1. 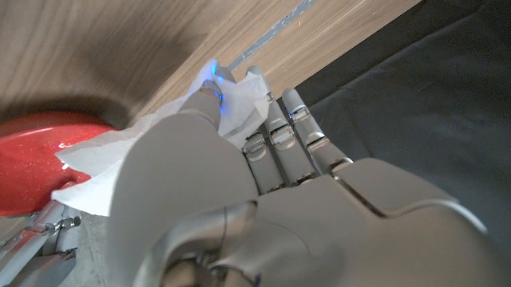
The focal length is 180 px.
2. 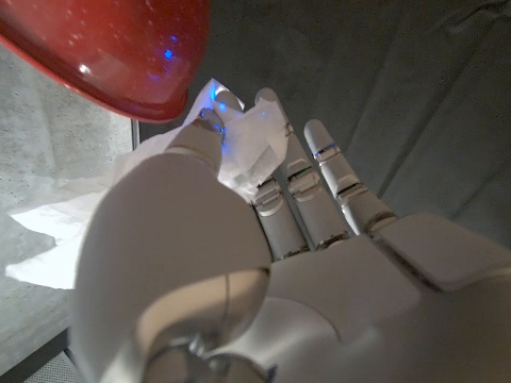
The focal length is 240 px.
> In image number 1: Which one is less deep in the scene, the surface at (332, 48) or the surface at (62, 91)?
The surface at (62, 91).
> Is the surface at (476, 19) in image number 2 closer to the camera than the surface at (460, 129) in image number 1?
Yes.
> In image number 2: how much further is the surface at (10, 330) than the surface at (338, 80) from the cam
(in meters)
0.372 meters.
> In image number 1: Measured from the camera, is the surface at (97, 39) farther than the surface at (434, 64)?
No.
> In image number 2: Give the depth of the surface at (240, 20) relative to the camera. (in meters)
0.494 meters.
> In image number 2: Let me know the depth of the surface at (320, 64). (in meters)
0.425 meters.
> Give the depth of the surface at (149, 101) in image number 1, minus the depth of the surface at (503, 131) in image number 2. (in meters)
-0.043 meters.
